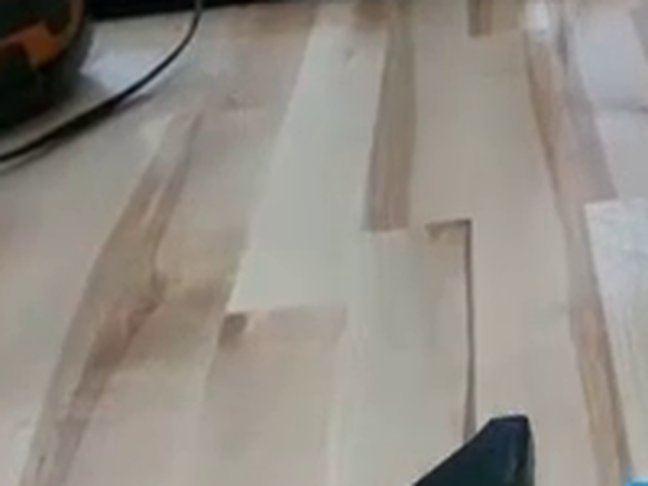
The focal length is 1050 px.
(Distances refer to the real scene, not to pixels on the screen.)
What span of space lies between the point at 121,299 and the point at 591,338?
0.573 feet

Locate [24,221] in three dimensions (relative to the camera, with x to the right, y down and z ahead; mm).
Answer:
(-118, -8, 475)

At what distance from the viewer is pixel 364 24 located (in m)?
0.595

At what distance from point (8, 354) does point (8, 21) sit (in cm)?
19.7

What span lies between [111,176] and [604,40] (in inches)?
9.57

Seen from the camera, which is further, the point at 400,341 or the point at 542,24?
the point at 542,24

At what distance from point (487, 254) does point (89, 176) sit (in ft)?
0.657

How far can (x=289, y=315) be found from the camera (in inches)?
14.82

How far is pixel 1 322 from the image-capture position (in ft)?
1.353

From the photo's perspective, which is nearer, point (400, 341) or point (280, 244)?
point (400, 341)

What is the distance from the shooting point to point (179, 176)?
1.586ft

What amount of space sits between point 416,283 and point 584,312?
65 millimetres

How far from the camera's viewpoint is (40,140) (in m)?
0.533

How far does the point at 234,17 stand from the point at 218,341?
12.28 inches

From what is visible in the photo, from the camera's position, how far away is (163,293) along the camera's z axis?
0.406 metres

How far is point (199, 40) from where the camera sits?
617 mm

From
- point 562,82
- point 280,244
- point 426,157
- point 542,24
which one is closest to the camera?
point 280,244

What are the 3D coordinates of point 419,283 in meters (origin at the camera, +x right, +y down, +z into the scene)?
(0.035, 0.014, 0.376)

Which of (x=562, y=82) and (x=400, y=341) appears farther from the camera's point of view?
(x=562, y=82)

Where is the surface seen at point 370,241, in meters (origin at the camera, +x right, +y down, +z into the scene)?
(0.019, -0.001, 0.407)

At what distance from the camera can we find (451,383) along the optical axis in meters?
0.325

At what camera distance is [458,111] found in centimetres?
48.5

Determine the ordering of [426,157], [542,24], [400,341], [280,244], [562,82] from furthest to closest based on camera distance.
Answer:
[542,24] → [562,82] → [426,157] → [280,244] → [400,341]
